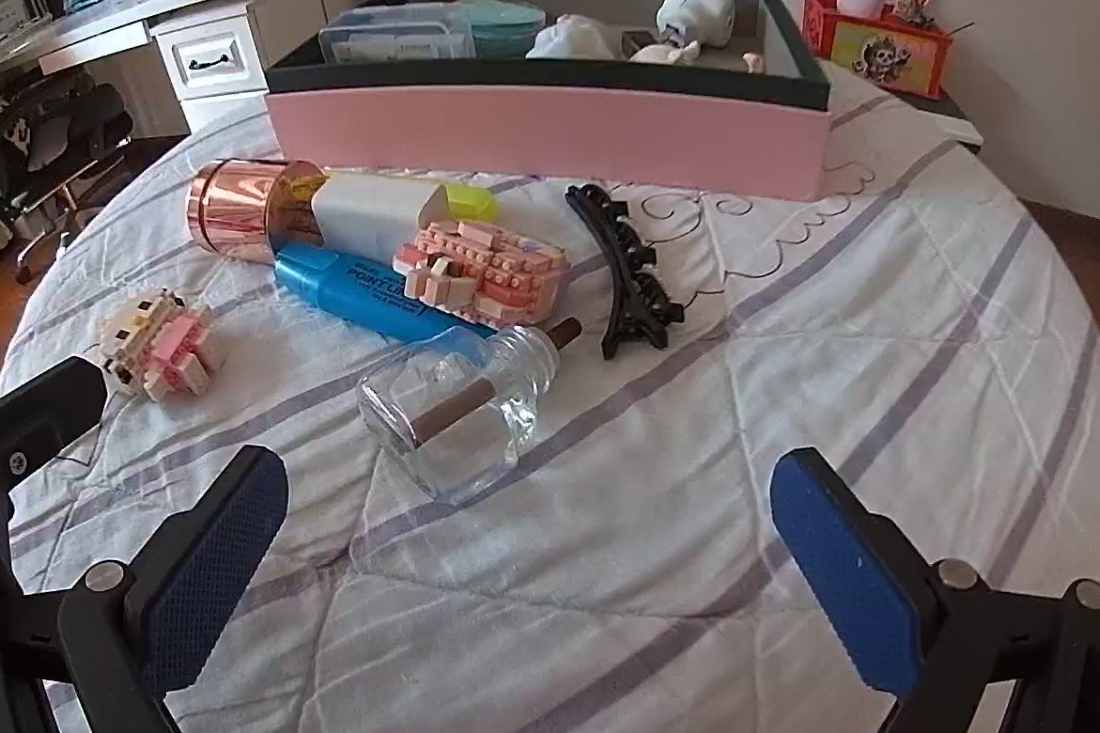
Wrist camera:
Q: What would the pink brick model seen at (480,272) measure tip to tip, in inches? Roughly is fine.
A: 2 inches
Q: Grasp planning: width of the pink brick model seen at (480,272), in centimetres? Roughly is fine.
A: 3 centimetres
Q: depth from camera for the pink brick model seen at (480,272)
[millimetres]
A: 174 millimetres
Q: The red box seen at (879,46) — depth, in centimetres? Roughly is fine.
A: 99 centimetres
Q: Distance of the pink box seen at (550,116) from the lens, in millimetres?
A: 250 millimetres
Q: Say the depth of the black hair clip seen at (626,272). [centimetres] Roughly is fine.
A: 20 centimetres
